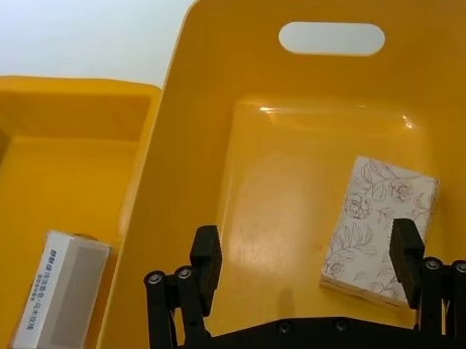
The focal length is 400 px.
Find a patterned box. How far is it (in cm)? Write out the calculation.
Position in the image: (382, 225)
Edge pixels: (362, 294), (400, 168)
Apparent size = sqrt((400 - 362)^2 + (294 - 168)^2) = 132 px
True size ≈ 10.1 cm
Depth = focal length * true size / apparent size = 400 * 10.1 / 132 = 30.6 cm
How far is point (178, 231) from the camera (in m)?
0.269
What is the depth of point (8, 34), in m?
0.412
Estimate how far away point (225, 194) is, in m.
0.330
